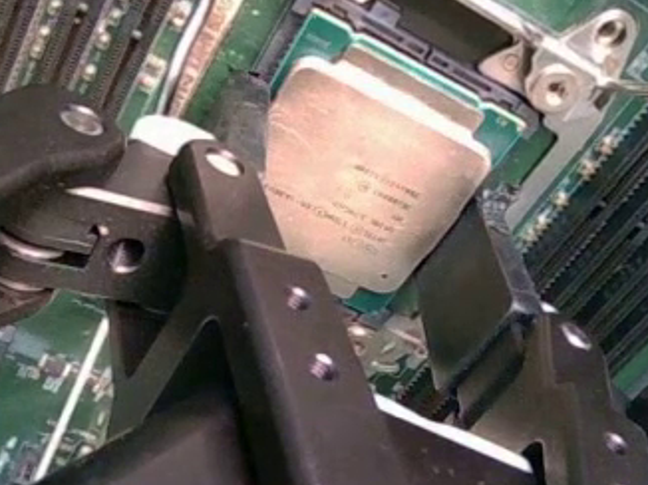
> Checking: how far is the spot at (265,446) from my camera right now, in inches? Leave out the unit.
2.7
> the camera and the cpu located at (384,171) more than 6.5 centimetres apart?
Yep.
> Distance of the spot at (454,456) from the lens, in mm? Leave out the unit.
87
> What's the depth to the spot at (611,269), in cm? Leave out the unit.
17.0
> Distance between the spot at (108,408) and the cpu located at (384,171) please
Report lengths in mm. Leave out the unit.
96
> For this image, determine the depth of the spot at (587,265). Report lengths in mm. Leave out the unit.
169
